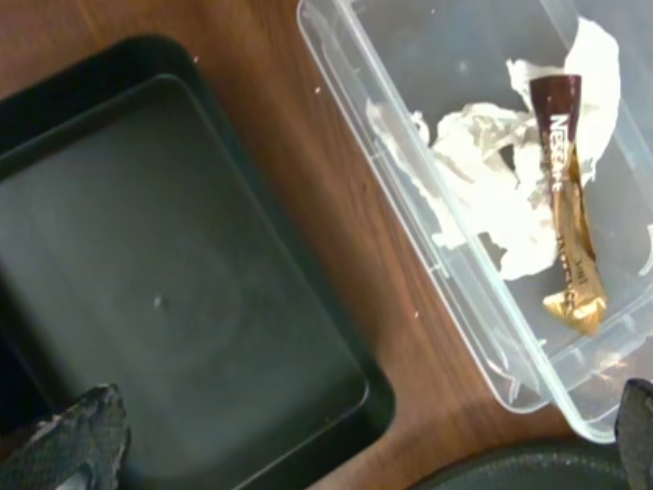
### Determine if the end effector, advanced 0.1 meters along its pointing direction, would still be short of the black tray at column 97, row 258. Format: JSON
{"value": true}

### How far left or right should I steer the arm to line up with the brown snack wrapper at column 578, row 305? Give it in m. Format: JSON Count right as positive.
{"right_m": 0.14}

### How far ahead, along the approach direction, is the brown snack wrapper from the gripper fingers? Give it in m. Format: JSON
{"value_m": 0.21}

### How far left or right of the fingertips is the black tray at column 97, row 258? Give it in m. Format: JSON Count right as positive.
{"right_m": -0.17}

